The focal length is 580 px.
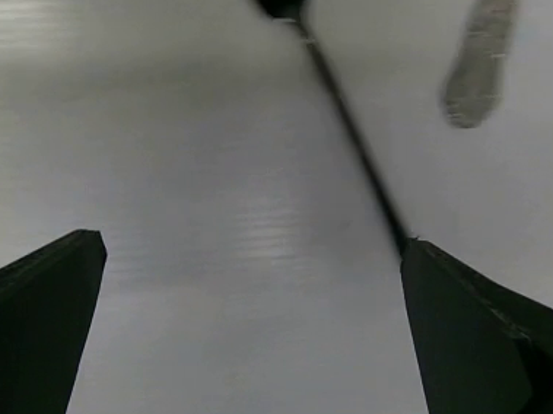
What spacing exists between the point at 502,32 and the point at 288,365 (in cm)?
17.0

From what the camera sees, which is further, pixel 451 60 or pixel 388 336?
pixel 388 336

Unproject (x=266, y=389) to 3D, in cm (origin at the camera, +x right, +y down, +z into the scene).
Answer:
(-0.5, 8.3, 26.2)

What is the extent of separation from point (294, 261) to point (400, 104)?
0.079 m

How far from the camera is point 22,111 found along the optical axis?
0.192m

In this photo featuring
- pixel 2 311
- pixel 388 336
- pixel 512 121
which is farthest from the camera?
pixel 388 336

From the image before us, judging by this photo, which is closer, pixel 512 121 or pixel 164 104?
pixel 164 104

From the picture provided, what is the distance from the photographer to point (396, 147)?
239 millimetres

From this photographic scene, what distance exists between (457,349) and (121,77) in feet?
0.476

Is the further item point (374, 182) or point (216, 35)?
point (374, 182)

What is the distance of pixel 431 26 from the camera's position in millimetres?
225

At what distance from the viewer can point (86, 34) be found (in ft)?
0.623

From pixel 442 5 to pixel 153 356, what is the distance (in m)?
0.184

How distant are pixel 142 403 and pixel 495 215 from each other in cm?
17.8

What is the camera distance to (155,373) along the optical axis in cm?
24.2

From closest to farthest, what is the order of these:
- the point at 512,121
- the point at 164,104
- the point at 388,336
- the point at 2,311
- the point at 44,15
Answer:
the point at 2,311
the point at 44,15
the point at 164,104
the point at 512,121
the point at 388,336

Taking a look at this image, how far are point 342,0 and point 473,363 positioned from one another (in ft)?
0.502

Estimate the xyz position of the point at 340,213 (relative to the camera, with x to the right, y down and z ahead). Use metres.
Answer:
(0.027, 0.003, 0.242)

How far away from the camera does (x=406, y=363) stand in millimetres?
281

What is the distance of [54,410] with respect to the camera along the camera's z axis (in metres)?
0.124

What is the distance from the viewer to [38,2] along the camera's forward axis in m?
0.182

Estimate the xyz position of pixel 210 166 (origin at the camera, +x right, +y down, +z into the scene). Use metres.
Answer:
(-0.025, -0.015, 0.218)

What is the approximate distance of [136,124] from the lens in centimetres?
20.5
